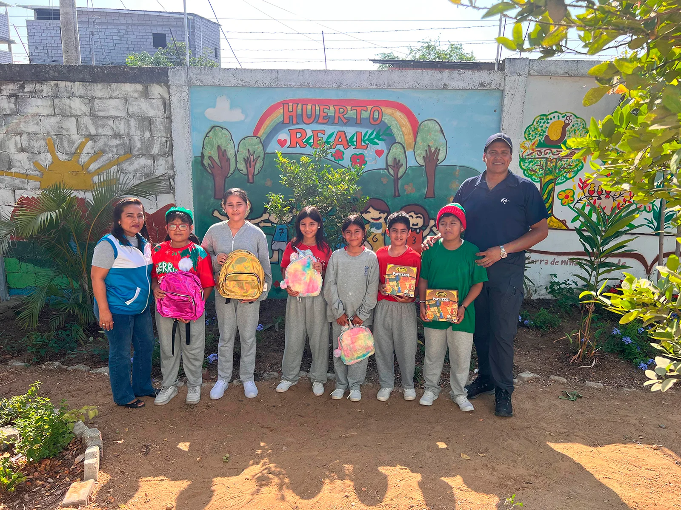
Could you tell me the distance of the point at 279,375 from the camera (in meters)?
4.18

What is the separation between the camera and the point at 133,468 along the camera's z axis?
286 centimetres

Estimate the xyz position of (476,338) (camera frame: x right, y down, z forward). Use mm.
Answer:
(1177, 725, 3803)

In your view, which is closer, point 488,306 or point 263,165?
point 488,306

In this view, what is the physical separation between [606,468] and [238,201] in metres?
3.24

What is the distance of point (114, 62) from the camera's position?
23500 mm

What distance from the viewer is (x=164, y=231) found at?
578 cm

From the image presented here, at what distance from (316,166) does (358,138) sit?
4.66ft

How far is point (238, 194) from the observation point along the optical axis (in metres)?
3.58

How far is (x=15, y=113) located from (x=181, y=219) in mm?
3885

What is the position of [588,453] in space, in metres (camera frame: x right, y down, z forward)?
(1.72, 1.38, 3.06)

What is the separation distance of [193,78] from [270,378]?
381 cm

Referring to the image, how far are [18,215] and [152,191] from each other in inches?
53.7

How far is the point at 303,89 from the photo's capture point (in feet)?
18.4

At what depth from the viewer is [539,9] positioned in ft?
4.33

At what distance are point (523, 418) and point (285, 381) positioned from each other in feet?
6.51

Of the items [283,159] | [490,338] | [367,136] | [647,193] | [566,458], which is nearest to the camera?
[647,193]

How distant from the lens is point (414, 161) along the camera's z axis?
577cm

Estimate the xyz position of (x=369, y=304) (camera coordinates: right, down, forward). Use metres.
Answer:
(0.24, 0.40, 3.55)

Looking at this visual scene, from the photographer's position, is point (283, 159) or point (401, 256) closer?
point (401, 256)

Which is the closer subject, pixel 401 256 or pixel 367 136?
pixel 401 256

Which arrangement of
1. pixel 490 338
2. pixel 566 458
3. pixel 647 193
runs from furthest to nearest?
pixel 490 338
pixel 566 458
pixel 647 193

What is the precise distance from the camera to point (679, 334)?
60.6 inches
